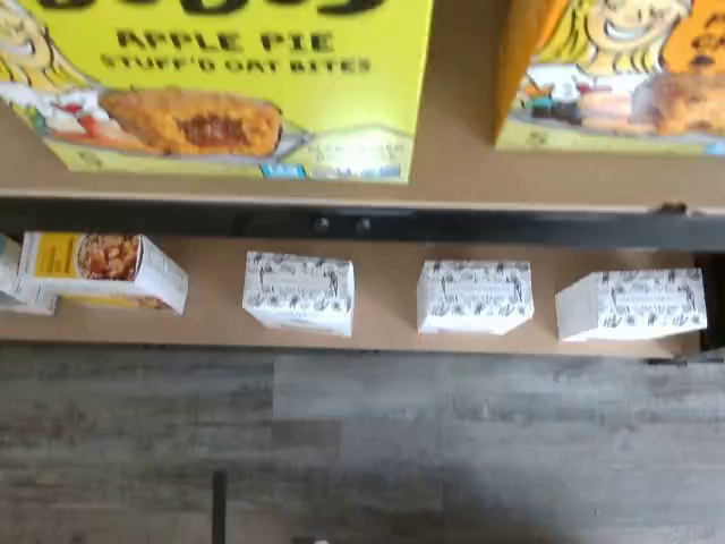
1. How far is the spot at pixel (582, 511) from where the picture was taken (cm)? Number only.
96.5
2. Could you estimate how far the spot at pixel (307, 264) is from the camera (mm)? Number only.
782
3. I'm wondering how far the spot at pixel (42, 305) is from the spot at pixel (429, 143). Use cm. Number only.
76.9
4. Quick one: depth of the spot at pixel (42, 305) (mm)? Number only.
919
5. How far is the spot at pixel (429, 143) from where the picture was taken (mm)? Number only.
315
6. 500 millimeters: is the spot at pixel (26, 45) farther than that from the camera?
no
